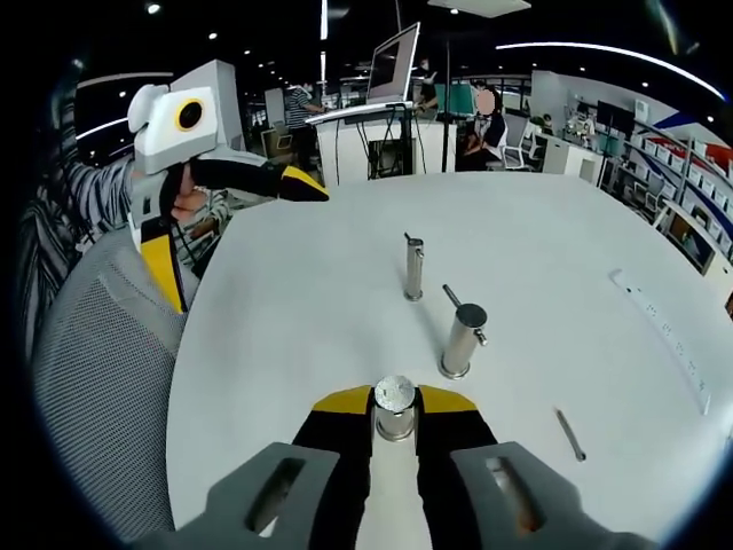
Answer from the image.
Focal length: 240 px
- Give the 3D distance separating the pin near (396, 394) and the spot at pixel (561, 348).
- About 0.175 m.
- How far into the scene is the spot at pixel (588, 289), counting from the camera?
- About 0.227 m.
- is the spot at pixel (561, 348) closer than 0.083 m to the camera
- No.
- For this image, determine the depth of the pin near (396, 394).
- About 0.108 m.
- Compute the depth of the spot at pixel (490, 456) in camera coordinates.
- About 0.049 m.
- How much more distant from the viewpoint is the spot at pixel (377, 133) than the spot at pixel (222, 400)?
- About 1.513 m.
